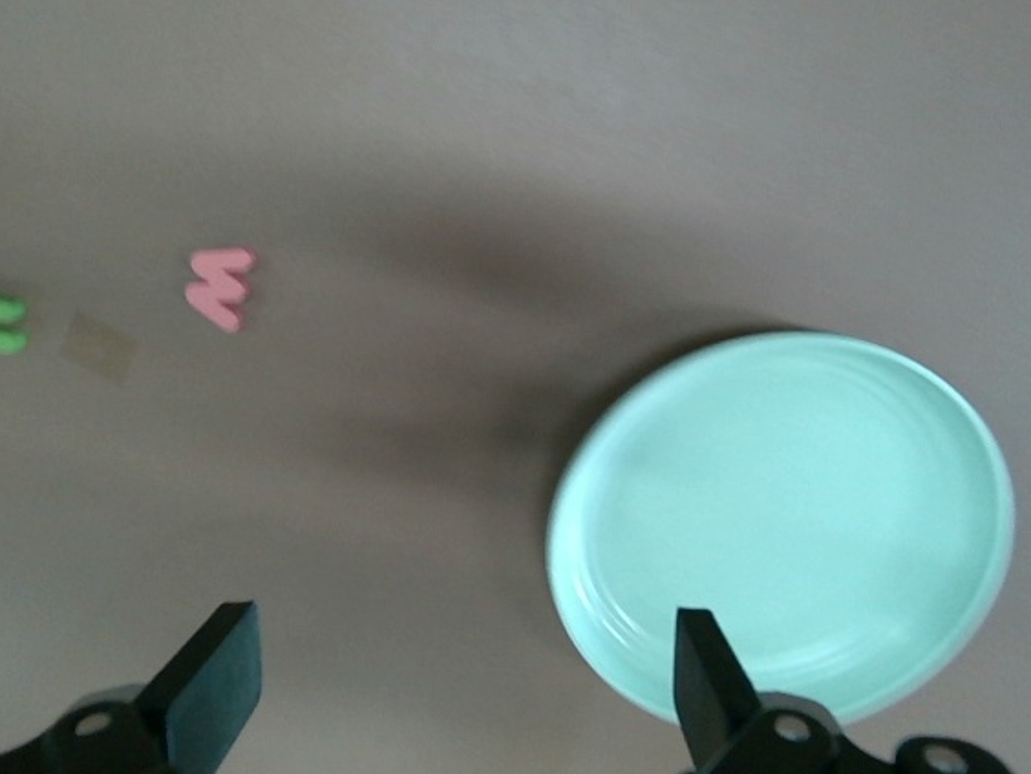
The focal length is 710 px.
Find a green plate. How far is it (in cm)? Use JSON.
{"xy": [779, 527], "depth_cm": 32.5}
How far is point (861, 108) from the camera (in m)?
0.276
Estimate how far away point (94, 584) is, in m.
0.352
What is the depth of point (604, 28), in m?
0.271
